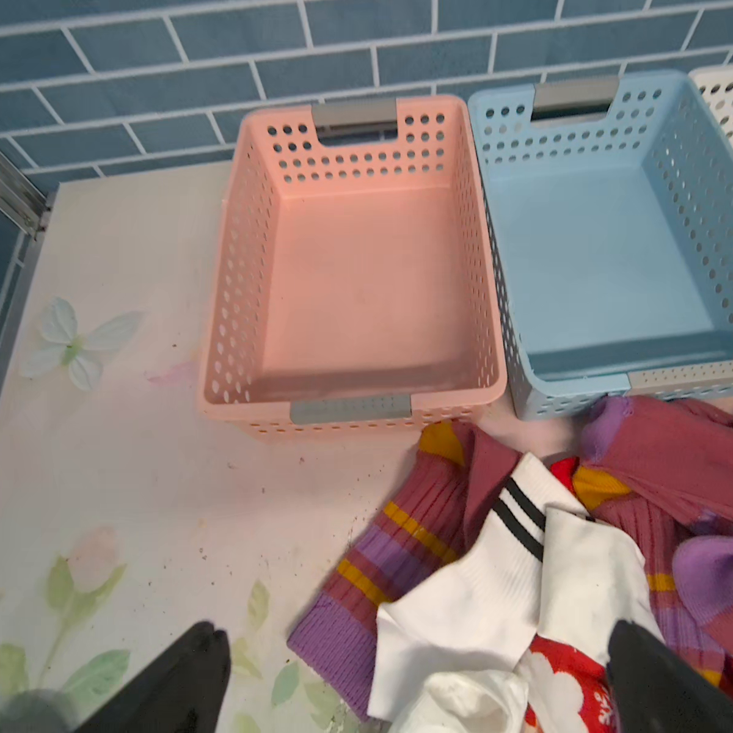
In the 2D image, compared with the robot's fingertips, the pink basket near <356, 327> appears higher.
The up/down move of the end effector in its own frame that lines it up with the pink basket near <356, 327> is 3.6 cm down.
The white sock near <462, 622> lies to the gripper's right.
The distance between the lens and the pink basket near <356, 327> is 38.6 cm.
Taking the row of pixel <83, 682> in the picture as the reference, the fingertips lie above it.
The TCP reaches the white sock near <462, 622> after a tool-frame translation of 2.8 cm right, 16.1 cm down and 11.5 cm forward.
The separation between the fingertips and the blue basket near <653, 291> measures 39.1 cm.
